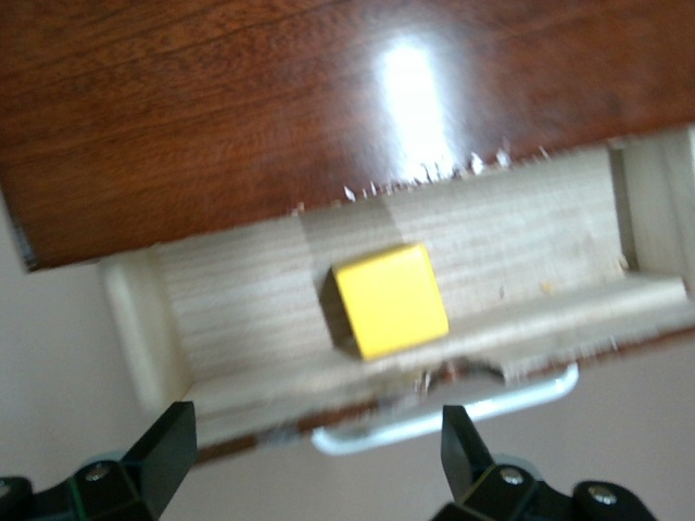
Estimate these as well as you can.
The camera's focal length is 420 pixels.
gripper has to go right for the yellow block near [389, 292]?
yep
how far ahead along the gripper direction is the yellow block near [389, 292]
around 6.1 cm
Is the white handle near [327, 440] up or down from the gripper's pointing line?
down
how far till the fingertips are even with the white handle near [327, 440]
around 8.1 cm
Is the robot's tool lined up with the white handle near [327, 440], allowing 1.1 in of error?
nope
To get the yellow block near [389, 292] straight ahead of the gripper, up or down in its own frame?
up
